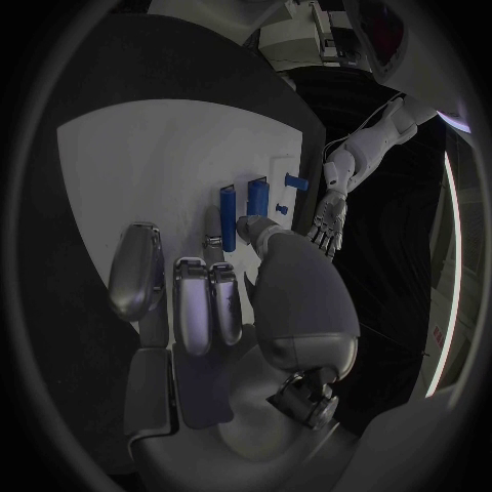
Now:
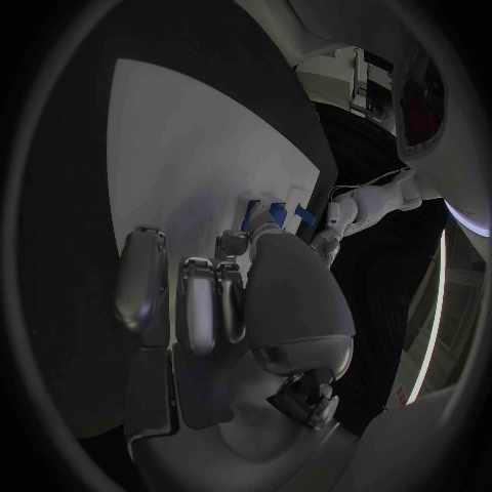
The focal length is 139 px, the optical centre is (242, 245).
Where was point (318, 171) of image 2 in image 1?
[300, 133]
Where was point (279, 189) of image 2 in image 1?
[258, 165]
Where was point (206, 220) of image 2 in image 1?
[183, 226]
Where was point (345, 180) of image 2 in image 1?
[336, 135]
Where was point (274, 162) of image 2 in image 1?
[243, 140]
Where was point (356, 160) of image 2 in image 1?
[342, 112]
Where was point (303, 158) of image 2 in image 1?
[279, 125]
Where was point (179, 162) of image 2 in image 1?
[137, 182]
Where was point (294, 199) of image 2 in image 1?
[279, 170]
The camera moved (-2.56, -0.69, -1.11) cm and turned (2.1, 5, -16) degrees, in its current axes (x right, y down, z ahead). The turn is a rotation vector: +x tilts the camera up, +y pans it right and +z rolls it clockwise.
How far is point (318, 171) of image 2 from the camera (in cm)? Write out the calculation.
Match in image 1: (300, 133)
Lens distortion: too large to triangulate
Depth ≈ 30.4 cm
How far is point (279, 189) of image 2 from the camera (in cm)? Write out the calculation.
Match in image 1: (258, 165)
Lens distortion: too large to triangulate
Depth ≈ 19.8 cm
